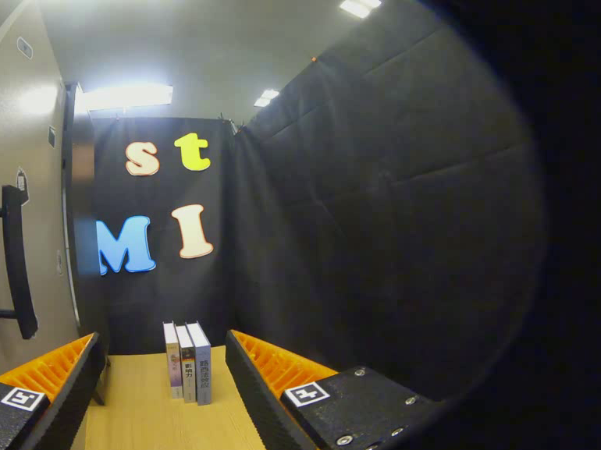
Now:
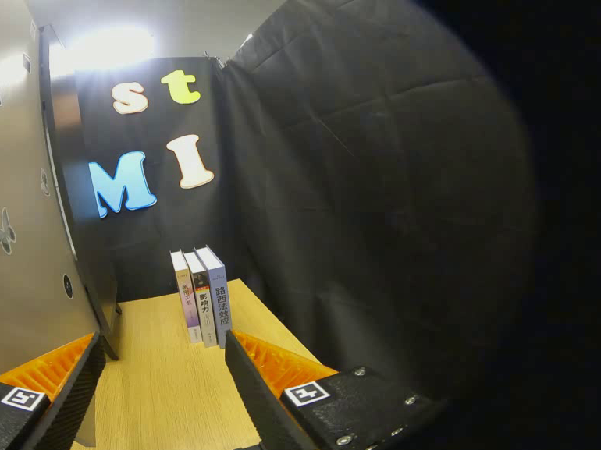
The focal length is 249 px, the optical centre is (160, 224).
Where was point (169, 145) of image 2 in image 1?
[174, 213]
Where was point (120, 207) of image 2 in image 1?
[120, 267]
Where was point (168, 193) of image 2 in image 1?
[168, 261]
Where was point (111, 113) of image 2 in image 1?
[123, 173]
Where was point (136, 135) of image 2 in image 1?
[144, 198]
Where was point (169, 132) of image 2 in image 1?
[176, 199]
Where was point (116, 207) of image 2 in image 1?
[116, 268]
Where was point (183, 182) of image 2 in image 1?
[183, 252]
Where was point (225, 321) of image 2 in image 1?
[206, 386]
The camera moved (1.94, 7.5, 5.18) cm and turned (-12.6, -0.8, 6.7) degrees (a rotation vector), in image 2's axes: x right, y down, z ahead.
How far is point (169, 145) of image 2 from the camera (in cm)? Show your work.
Match in image 1: (174, 213)
Lens distortion: too large to triangulate
Depth ≈ 102.6 cm
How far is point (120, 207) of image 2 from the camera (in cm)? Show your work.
Match in image 1: (120, 267)
Lens distortion: too large to triangulate
Depth ≈ 97.8 cm
